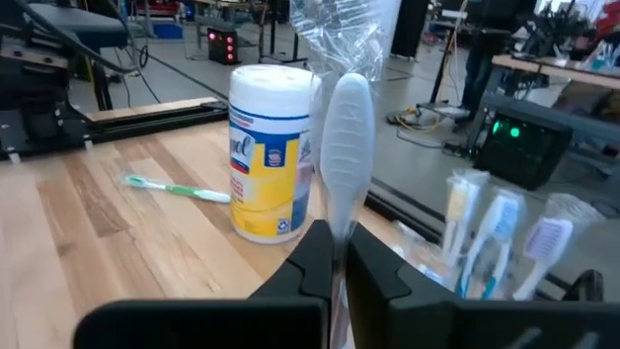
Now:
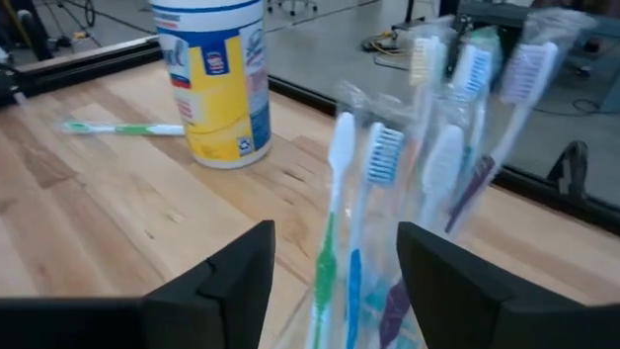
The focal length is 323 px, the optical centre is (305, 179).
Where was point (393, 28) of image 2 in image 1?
[418, 106]
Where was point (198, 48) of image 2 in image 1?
[263, 145]
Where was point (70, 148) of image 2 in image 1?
[125, 200]
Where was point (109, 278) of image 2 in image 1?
hidden
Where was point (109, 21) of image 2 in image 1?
[159, 65]
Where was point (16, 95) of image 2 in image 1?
[86, 142]
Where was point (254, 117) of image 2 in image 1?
[296, 202]
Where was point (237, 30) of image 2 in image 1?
[298, 134]
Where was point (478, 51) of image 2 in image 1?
[507, 201]
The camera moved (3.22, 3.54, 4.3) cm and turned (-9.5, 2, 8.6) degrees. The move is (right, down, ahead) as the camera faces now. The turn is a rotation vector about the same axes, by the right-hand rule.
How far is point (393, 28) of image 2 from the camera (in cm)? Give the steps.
Same point in image 1: (418, 106)
Lens distortion: small
Corrected for the turn = (418, 106) rotated by (9.5, -2, -8.6) degrees = (395, 32)
Parallax in y = 32 - 28 = 4 px, too small to triangulate
Depth by eye ≈ 363.1 cm
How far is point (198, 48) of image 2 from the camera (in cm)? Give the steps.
Same point in image 1: (263, 145)
Lens distortion: small
Corrected for the turn = (263, 145) rotated by (9.5, -2, -8.6) degrees = (241, 97)
Parallax in y = 97 - 48 = 49 px
Pixels from centre = 97 - 179 = -82 px
Depth = (focal length × move down - pixels from centre × move ahead) / parallax = (323 × 3.54 - (-82) × 4.3) / 49 = (1143.42 - (-352.6)) / 49 = 1496.02 / 49 = 30.5 cm
